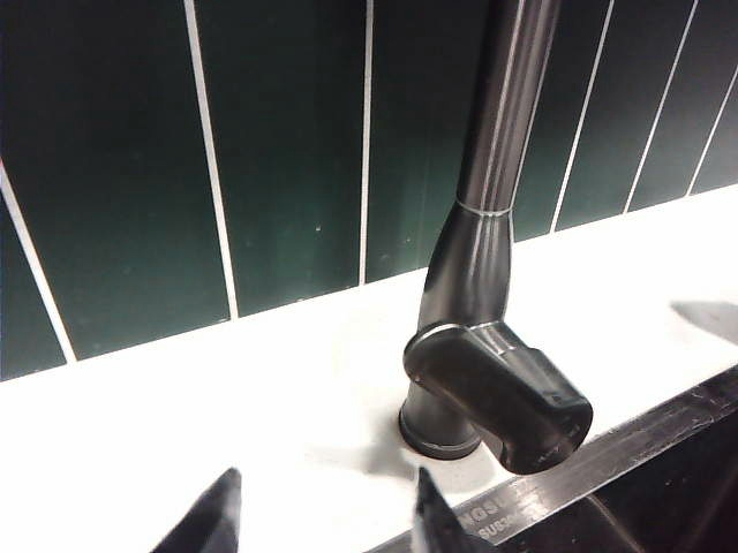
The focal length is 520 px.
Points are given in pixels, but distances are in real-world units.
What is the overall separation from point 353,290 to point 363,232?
3.9 centimetres

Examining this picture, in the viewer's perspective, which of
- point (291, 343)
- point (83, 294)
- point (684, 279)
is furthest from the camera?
point (684, 279)

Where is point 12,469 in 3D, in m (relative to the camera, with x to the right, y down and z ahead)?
(-0.179, 0.093, 0.254)

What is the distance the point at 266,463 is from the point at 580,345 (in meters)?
0.228

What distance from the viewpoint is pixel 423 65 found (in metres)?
0.264

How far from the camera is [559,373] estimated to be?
21.7 cm

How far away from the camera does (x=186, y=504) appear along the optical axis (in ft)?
0.844

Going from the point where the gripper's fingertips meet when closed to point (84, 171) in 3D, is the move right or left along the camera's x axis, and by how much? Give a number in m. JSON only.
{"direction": "left", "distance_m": 0.110}

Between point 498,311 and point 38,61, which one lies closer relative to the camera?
point 38,61

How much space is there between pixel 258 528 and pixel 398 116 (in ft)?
0.703

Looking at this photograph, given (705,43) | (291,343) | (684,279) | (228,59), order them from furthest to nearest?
(684,279) > (705,43) > (291,343) > (228,59)

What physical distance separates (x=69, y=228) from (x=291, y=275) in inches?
4.25

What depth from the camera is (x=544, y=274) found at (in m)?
0.392

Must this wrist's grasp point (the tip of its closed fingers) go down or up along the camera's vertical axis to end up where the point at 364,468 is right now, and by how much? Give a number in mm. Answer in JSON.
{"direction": "down", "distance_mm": 63}

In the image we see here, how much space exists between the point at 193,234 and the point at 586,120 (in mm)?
255

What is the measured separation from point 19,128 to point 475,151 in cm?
17.2

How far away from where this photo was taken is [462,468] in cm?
28.1

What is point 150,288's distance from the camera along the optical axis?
0.253 metres

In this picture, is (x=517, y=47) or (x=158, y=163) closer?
(x=517, y=47)

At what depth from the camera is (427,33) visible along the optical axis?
0.256 m

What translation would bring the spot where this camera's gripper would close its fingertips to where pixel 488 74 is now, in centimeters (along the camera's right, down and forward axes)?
(4.9, -11.2, 9.5)

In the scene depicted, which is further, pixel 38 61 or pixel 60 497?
pixel 60 497

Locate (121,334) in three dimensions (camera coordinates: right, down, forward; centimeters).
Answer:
(-12.6, 2.8, 25.8)

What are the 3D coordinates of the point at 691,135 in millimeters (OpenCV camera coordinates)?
(242, -110, 407)

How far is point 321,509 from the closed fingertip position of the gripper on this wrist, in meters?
0.182

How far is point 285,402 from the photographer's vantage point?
1.014ft

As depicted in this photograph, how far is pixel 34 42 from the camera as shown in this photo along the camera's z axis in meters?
0.184
